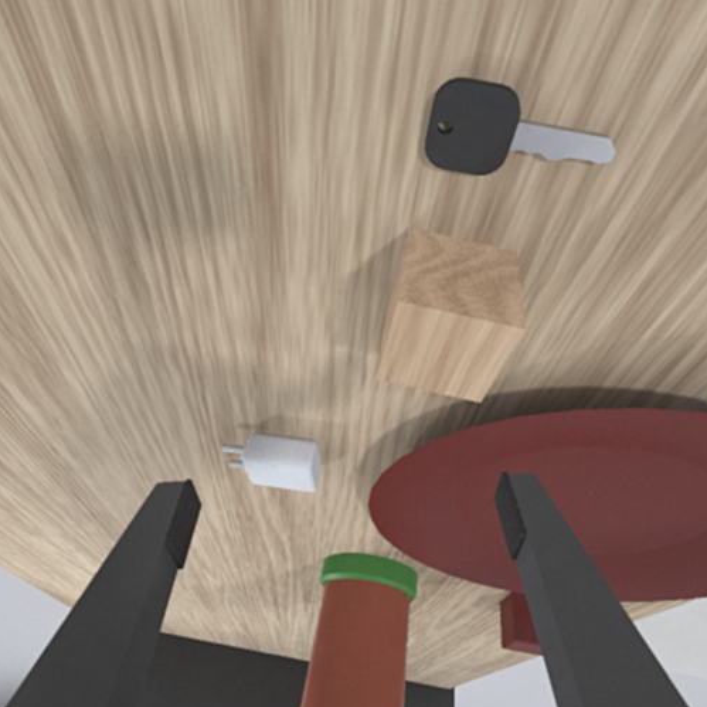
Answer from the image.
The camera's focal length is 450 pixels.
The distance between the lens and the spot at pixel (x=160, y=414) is 27.1 centimetres.
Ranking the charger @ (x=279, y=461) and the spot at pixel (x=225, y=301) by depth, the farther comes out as the charger @ (x=279, y=461).
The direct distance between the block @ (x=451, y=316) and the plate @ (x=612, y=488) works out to 18.1 centimetres.
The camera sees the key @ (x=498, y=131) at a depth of 11.8 centimetres.
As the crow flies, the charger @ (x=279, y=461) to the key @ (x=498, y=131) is 19.6 centimetres.
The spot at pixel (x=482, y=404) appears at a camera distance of 21.2 centimetres.
